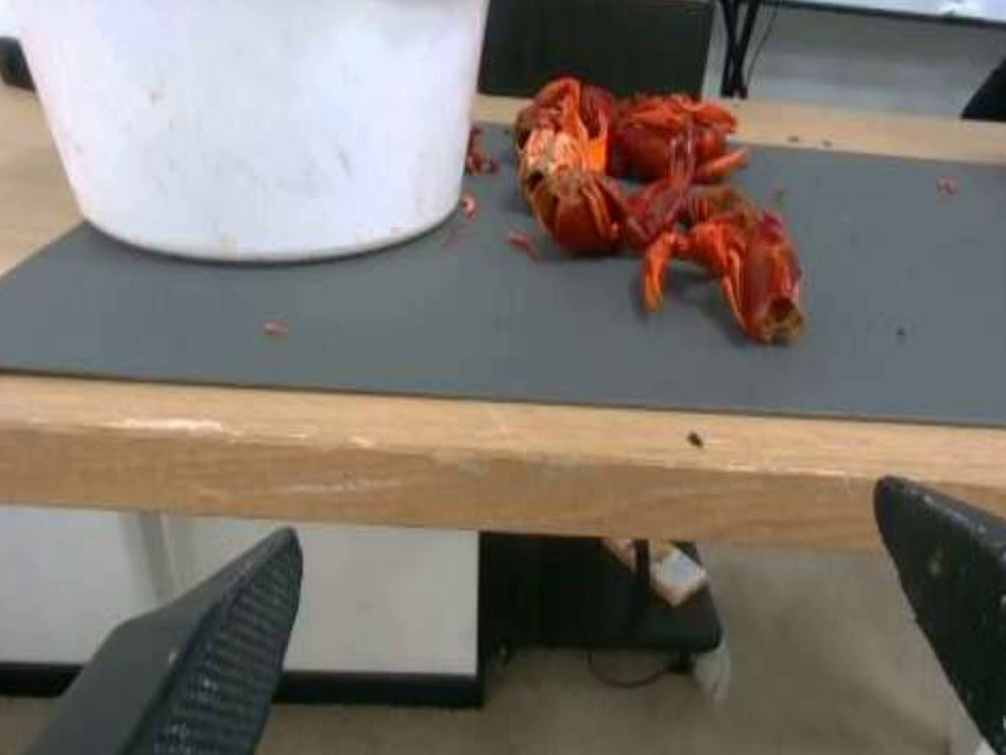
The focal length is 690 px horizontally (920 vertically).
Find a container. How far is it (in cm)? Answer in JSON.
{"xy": [254, 102], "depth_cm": 25.9}
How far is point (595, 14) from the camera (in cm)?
65.9
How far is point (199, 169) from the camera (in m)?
0.270
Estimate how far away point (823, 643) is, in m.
1.343
